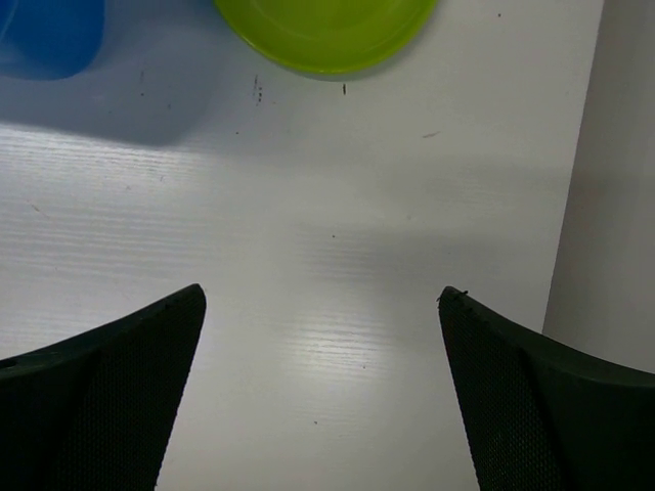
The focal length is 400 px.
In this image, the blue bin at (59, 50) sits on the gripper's left.
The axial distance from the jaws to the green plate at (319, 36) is 18 centimetres.
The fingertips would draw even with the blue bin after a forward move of 11 centimetres.
